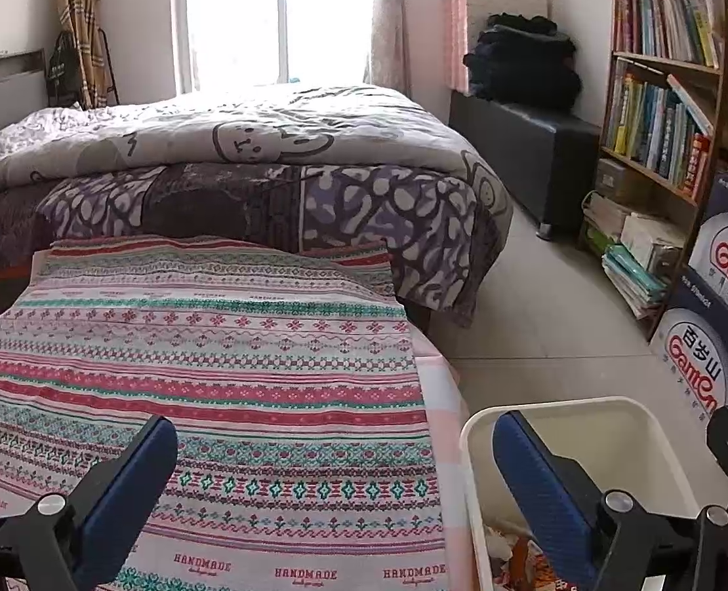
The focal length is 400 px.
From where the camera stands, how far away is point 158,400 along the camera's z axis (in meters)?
0.331

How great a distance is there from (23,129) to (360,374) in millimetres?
1902

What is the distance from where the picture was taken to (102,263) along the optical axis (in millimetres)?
531

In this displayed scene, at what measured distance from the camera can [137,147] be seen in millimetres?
639

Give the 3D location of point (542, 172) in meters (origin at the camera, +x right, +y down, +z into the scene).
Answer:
(0.590, -0.404, 1.193)

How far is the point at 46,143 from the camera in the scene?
66.3cm

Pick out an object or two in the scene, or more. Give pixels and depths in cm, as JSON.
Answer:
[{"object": "patterned cloth", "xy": [211, 399], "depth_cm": 33.9}]

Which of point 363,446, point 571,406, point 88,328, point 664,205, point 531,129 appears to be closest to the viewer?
point 363,446

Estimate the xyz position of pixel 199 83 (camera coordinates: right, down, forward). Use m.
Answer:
(-1.106, -1.477, 2.341)

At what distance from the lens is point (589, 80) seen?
1398 millimetres

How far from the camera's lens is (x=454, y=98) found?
2.200 metres

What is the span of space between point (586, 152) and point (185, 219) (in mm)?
1135

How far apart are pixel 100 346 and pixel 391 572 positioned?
0.375 meters

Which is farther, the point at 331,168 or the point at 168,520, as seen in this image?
the point at 331,168

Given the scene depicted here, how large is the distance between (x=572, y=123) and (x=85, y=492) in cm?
154.4

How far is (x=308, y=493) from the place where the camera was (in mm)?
269

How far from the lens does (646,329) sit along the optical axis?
86.5cm

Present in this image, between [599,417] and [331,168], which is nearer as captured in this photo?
[599,417]
